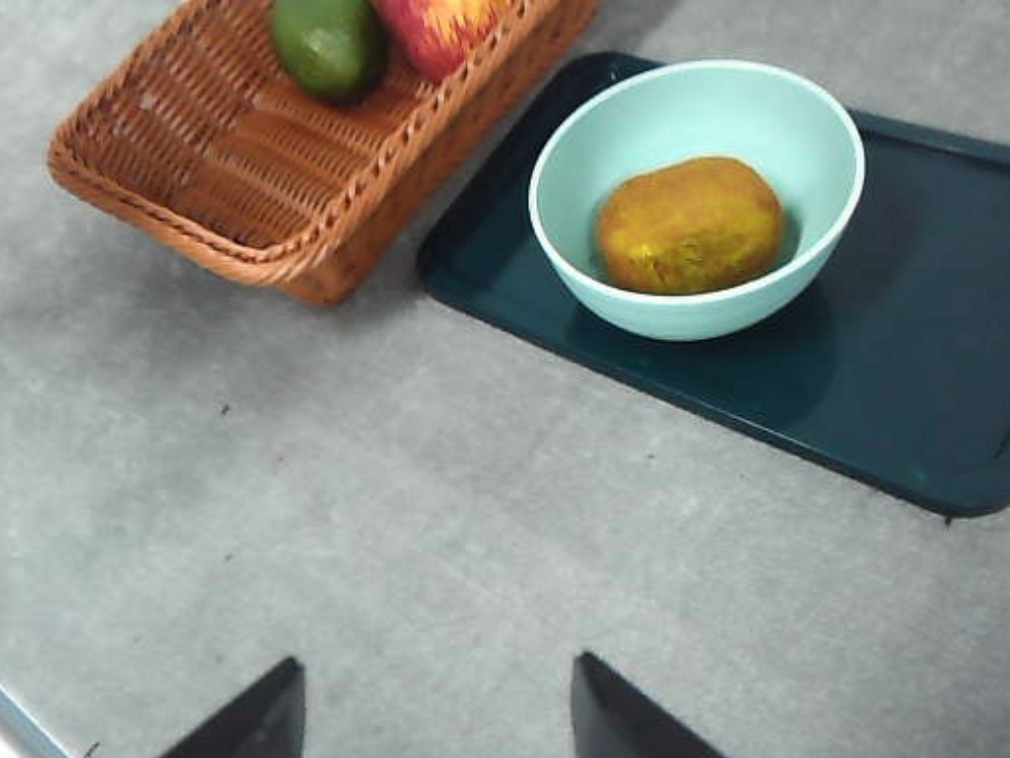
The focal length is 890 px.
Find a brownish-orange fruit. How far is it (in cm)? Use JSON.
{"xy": [691, 224], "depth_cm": 33.8}
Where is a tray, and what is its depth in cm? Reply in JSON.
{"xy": [912, 376], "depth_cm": 33.3}
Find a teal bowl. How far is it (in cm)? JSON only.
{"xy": [586, 231], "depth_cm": 37.3}
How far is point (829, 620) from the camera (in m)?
0.303
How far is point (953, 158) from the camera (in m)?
0.372
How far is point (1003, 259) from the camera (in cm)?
34.4
